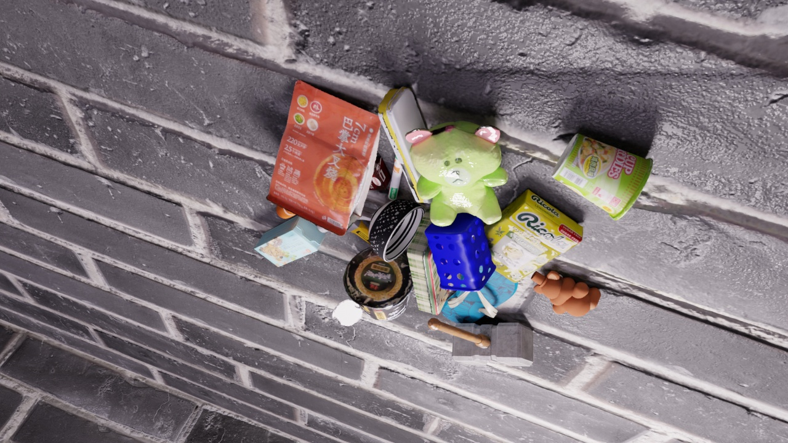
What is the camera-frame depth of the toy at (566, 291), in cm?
107.0
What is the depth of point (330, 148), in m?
0.911
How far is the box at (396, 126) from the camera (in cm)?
89.9
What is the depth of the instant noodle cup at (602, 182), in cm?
79.7
